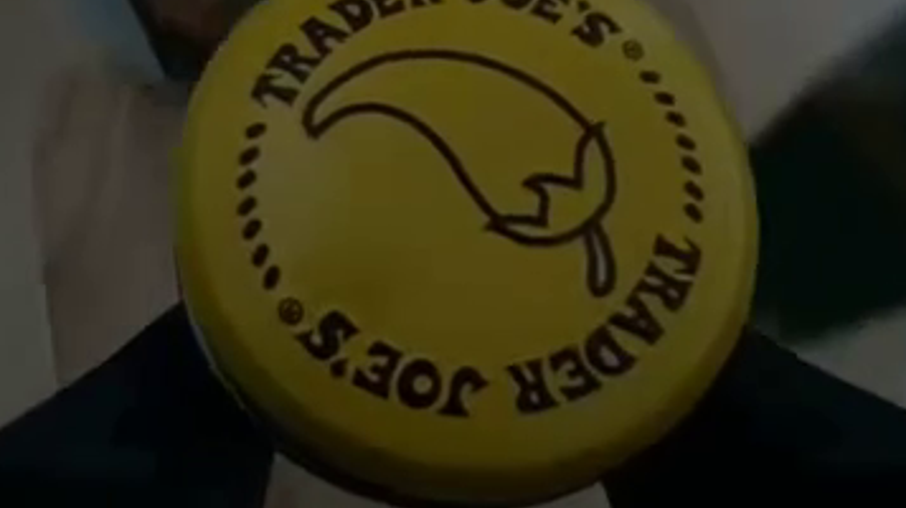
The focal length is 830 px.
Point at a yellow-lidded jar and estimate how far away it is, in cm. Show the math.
Location: (465, 207)
Endpoints: (178, 223), (757, 223)
Apparent size = 757 - 178 = 579 px
Real size ~ 4.8 cm
Distance from the camera = focal length * real size / apparent size = 830 * 4.8 / 579 = 6.9 cm
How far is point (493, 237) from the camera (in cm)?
6.6
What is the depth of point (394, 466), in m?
0.061
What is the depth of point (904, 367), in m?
0.195
